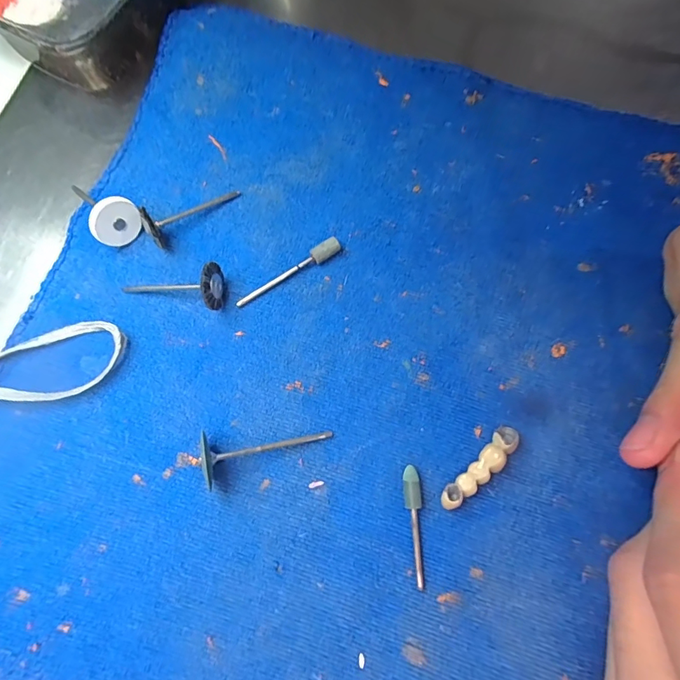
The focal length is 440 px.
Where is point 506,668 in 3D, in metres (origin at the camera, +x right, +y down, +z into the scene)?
(0.055, 0.109, 0.145)

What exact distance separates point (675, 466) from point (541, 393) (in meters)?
0.05

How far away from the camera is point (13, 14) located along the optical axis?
186mm

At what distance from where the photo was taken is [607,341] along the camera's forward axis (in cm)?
17.9

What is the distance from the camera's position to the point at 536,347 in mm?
177

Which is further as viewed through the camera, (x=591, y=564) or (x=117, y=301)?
(x=117, y=301)

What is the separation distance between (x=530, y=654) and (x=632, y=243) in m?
0.17

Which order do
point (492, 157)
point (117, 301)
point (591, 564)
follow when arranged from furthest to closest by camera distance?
point (492, 157) → point (117, 301) → point (591, 564)

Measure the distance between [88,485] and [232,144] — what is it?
15.5cm

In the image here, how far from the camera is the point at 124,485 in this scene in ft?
0.53

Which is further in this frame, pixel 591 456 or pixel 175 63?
pixel 175 63

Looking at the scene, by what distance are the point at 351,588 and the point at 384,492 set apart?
3.4 centimetres

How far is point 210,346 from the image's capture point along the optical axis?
174 millimetres

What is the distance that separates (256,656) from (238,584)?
2.3 centimetres

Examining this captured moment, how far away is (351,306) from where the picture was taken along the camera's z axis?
0.18m

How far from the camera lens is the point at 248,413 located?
0.551 ft

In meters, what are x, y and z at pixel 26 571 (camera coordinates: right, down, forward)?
(-0.109, 0.080, 0.151)

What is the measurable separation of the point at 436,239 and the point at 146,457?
0.15 metres

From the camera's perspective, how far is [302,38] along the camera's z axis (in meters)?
0.22

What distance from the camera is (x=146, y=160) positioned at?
19.8 cm

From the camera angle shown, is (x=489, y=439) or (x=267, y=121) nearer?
(x=489, y=439)

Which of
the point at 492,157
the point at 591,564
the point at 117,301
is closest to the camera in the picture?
the point at 591,564

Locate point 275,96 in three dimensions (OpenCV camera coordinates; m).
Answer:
(-0.031, -0.116, 0.208)
